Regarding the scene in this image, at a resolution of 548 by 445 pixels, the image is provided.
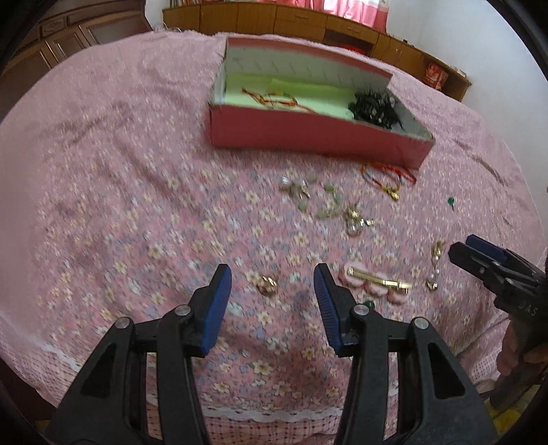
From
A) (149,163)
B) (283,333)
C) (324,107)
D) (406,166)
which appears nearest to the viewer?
(283,333)

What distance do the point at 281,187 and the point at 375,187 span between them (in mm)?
97

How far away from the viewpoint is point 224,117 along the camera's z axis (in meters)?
0.16

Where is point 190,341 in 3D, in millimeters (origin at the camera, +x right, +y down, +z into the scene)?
(-29, 45, 64)

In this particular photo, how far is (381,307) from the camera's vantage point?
131 millimetres

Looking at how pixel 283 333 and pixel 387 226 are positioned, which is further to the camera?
pixel 387 226

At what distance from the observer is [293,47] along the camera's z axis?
224mm

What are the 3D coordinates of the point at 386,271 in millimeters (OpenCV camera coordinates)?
(93, 43, 147)

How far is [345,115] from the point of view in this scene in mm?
268

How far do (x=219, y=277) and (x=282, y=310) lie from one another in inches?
1.86

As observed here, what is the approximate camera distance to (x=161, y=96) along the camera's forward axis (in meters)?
0.24

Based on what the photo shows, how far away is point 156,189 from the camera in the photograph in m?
0.15

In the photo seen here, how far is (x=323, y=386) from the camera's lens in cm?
9.7

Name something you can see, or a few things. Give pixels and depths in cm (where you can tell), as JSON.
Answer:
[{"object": "gold bar", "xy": [374, 279], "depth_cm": 13.7}, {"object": "open red cardboard box", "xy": [308, 137], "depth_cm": 18.4}, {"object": "pink floral-print cotton bedspread", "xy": [137, 192], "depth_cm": 15.1}, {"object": "small gold ring-like trinket", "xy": [267, 284]}]

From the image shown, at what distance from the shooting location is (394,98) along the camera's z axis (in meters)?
0.26

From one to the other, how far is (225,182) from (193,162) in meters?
0.04

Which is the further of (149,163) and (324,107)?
(324,107)

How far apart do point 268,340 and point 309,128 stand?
0.560 ft
